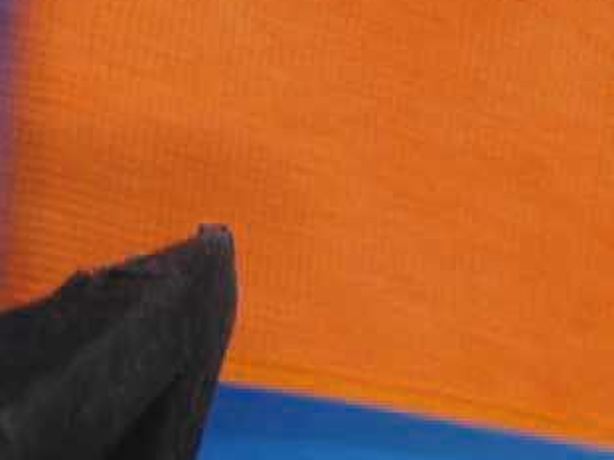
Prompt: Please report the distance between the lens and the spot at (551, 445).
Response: Somewhere near 9 in.

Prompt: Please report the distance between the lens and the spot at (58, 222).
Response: Somewhere near 9 in.

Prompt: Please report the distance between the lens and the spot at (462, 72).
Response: Somewhere near 9 in.

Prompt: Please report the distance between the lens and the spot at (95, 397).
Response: Somewhere near 4 in.

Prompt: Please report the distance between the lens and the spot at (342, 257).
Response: Somewhere near 9 in.

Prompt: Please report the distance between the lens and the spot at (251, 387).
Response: Somewhere near 9 in.

